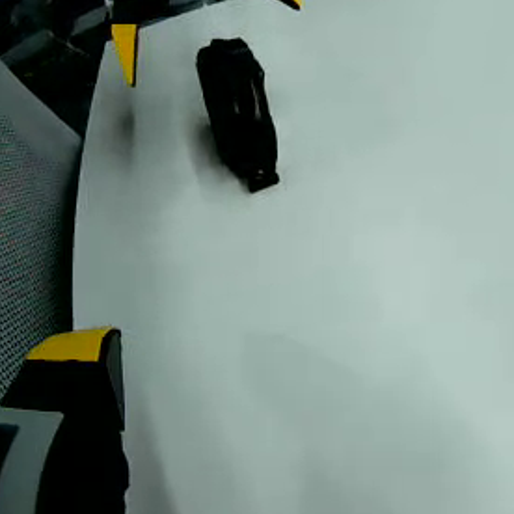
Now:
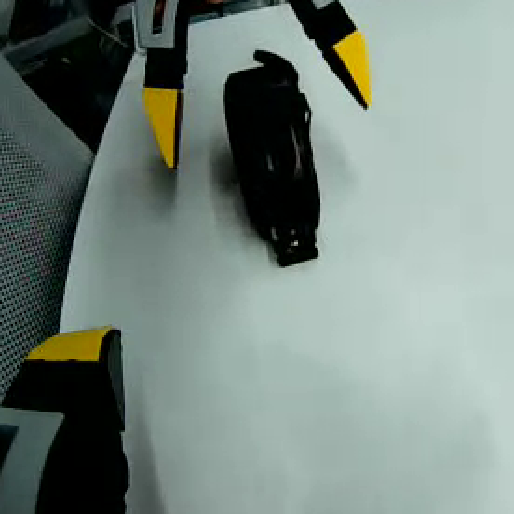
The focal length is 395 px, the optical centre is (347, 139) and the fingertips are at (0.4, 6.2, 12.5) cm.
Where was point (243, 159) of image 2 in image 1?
[213, 107]
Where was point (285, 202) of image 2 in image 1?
[248, 141]
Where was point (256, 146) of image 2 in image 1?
[224, 95]
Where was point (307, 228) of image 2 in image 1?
[268, 162]
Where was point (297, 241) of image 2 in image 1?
[261, 170]
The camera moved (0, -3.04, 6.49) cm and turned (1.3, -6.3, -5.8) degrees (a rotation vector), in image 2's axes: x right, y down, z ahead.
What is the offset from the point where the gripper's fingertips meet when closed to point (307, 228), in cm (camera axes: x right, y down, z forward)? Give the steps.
Same point in image 1: (268, 162)
Lens distortion: small
Without the rotation = (268, 162) rotated by (-1.3, 6.3, 5.8) degrees = (310, 165)
Shift in y = 165 - 228 = -63 px
Pixels from centre = 165 - 139 = 26 px
Depth = (focal length * move down - pixels from centre * move ahead) / shift = (395 * (-3.04) - 26 * 6.49) / (-63) = (-1200.8 - 168.74) / (-63) = -1369.54 / (-63) = 21.7 cm
Right of the camera = (x - centre x) * depth / focal length = (307 - 347) * 21.7 / 395 = -2.2 cm
Down from the camera = (y - centre y) * depth / focal length = (228 - 139) * 21.7 / 395 = 4.9 cm
Offset = (right, down, depth) - fingertips = (-2.2, 4.9, 21.7) - (0.4, 6.2, 12.5) = (-2.6, -1.3, 9.2) cm
Between the fingers? no
